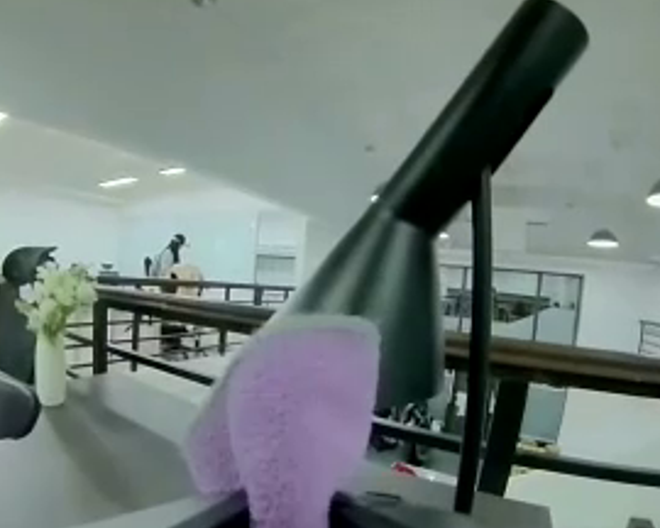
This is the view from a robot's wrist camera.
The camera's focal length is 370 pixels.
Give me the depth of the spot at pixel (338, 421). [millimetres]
97
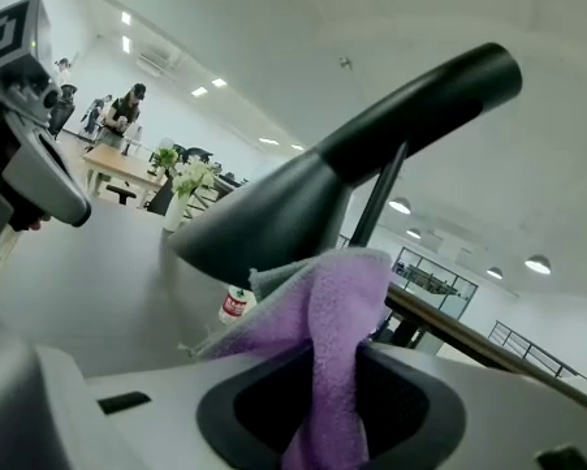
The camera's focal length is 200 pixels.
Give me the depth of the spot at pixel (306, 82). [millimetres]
2551
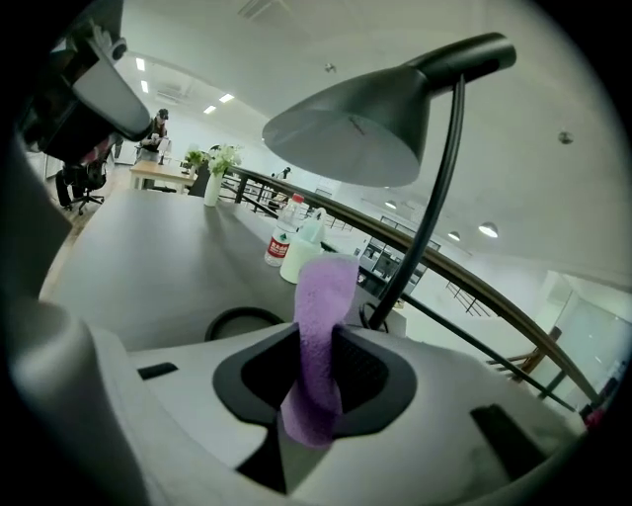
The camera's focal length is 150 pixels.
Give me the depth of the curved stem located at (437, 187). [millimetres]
83
